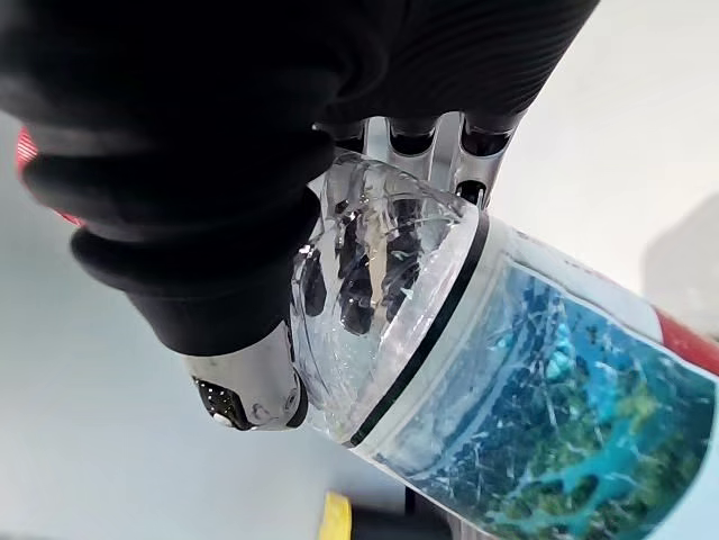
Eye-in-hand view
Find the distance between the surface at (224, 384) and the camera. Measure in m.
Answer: 0.070 meters
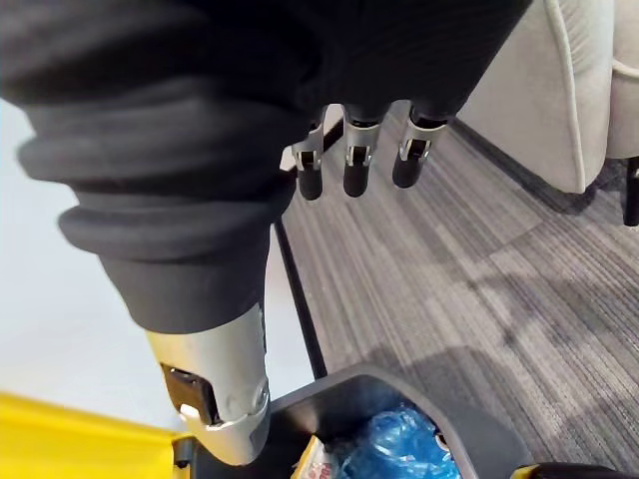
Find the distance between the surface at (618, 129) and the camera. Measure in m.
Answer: 0.324 meters
